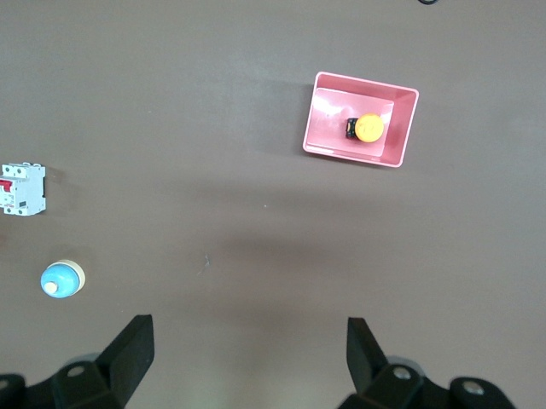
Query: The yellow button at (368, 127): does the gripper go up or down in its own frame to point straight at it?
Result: Up
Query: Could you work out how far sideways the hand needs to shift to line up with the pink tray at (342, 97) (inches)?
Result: 4.7 in right
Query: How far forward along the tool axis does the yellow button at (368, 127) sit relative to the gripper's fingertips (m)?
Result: 0.299 m
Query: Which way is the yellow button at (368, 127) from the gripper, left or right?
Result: Right
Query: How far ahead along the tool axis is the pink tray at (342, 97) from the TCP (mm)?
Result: 375 mm
